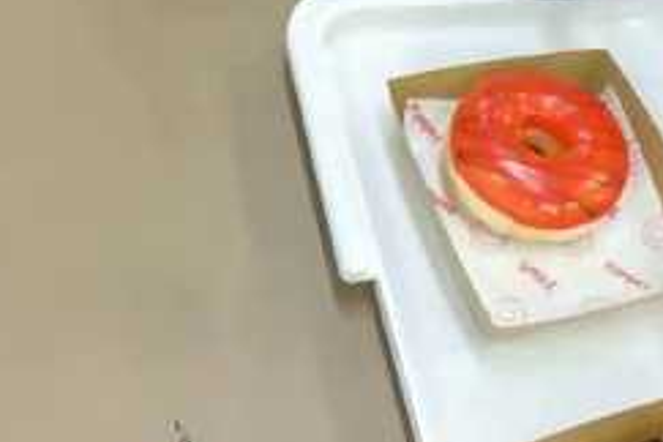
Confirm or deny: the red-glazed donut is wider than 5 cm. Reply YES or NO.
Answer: YES
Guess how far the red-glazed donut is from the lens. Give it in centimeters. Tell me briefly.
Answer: It's 47.7 cm away.
